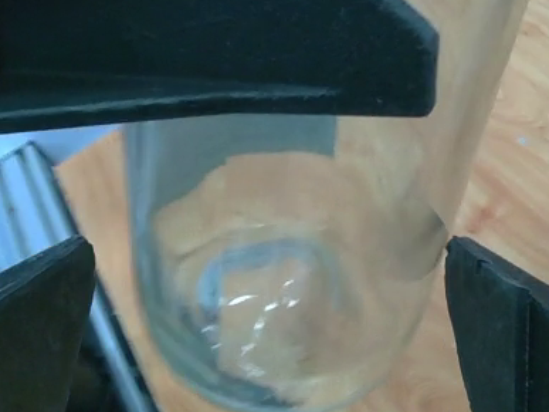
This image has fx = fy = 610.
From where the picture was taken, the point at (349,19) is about 3.1 inches away.
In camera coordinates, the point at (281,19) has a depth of 3.2 inches.
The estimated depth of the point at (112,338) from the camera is 20.0 inches.
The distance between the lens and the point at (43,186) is 24.7 inches.
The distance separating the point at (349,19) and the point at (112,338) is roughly 18.5 inches.
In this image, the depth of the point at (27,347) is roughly 4.5 inches.
